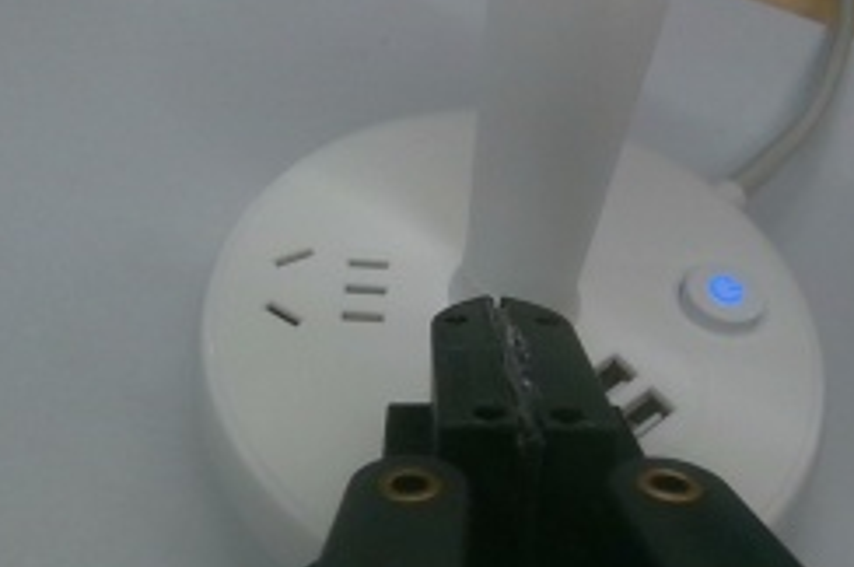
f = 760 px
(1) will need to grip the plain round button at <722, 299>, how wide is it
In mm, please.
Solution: 15 millimetres.
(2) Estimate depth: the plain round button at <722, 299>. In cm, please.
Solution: 14.2 centimetres.
